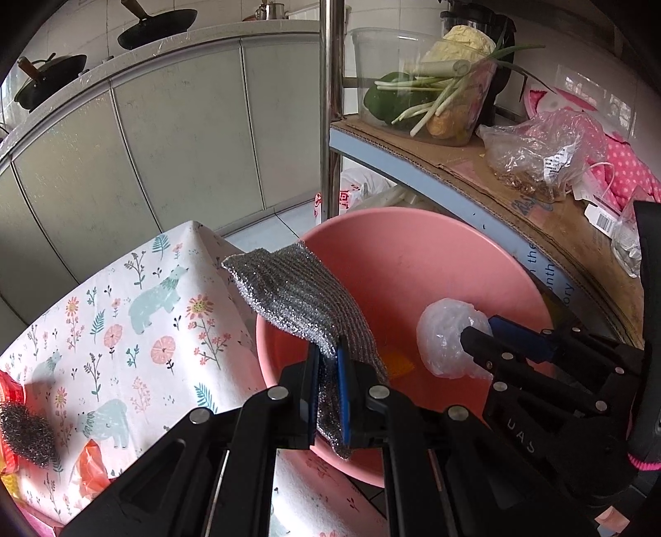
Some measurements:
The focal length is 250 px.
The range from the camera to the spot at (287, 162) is 87.4 cm.
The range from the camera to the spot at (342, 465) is 9.7 cm.
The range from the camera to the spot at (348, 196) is 73.5 cm.
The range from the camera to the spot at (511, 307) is 18.9 cm.
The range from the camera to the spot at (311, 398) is 7.6 cm.
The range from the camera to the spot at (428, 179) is 26.8 cm.
